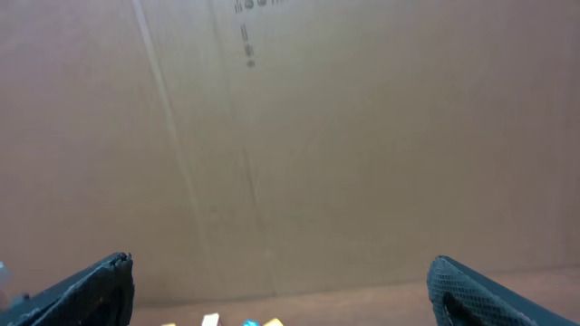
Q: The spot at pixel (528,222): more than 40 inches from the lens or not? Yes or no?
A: No
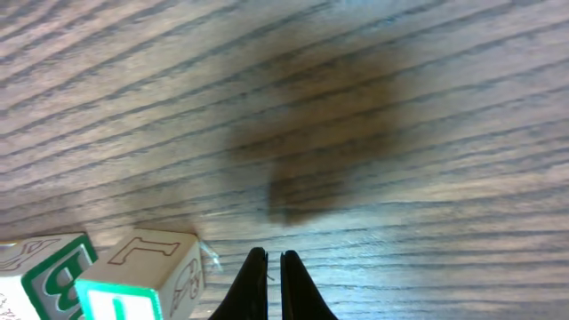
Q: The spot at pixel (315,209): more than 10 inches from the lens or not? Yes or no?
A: No
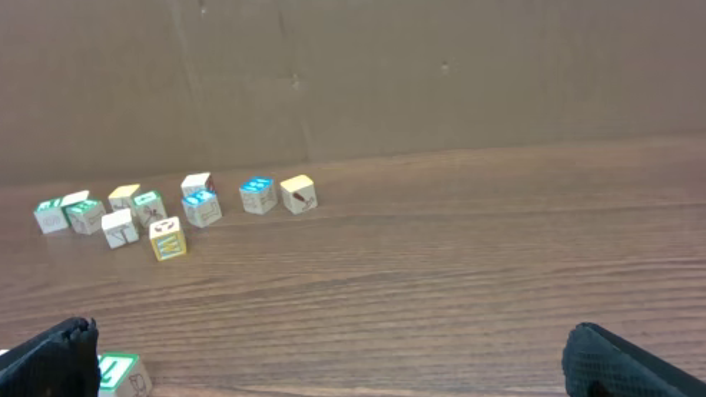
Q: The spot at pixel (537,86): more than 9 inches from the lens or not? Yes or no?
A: Yes
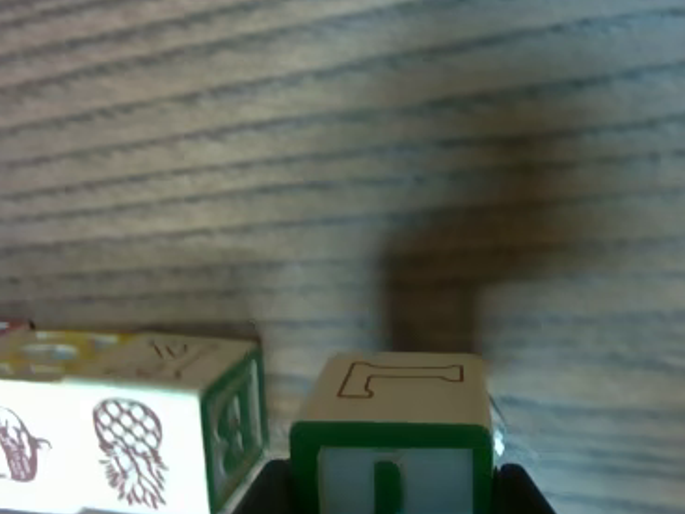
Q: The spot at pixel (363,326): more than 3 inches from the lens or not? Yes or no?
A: Yes
